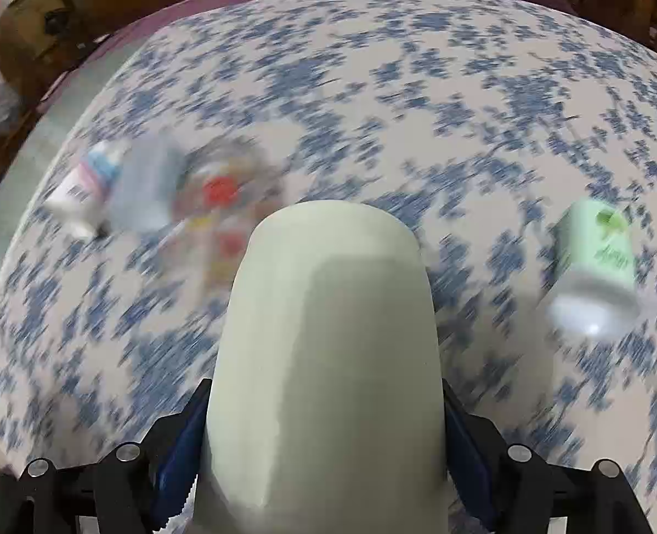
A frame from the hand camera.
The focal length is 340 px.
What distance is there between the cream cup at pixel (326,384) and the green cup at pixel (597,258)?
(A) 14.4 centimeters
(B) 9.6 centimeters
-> A
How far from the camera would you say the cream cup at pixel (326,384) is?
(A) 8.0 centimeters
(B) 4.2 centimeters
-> A
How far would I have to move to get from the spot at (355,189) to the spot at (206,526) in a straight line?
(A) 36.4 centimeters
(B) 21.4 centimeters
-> B
